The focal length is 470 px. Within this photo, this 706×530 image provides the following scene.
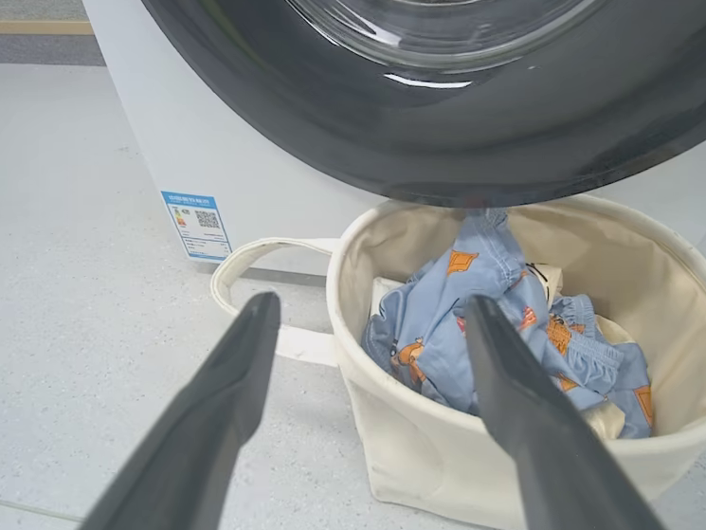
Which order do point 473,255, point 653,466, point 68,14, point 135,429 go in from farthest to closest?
point 68,14 > point 135,429 > point 473,255 > point 653,466

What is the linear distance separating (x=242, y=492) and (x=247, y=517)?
24 millimetres

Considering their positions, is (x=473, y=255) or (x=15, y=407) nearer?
(x=473, y=255)

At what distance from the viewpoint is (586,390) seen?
317 mm

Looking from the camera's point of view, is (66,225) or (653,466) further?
(66,225)

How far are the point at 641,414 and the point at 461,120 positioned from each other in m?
0.273

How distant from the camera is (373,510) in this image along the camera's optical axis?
1.423 feet

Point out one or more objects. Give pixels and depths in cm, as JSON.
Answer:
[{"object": "clothes", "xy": [428, 344], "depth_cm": 30.6}, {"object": "washing machine door", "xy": [504, 144], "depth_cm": 36.1}, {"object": "basket", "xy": [447, 476], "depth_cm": 35.0}, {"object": "loop handle", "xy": [258, 252], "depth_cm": 44.2}]

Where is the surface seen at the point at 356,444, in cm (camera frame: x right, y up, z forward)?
(0.5, -18.5, 47.8)

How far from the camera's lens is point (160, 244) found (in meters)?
0.726

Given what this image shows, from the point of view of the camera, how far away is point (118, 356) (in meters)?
0.583

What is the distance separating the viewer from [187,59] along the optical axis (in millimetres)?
394

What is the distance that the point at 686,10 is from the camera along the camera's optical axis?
0.271 meters

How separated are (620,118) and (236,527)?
0.475 meters

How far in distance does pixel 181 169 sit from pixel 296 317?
8.65 inches

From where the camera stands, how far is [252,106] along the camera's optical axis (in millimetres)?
405

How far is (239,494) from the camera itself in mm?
453

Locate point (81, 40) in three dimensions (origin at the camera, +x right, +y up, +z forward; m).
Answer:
(-0.674, 0.560, 1.170)
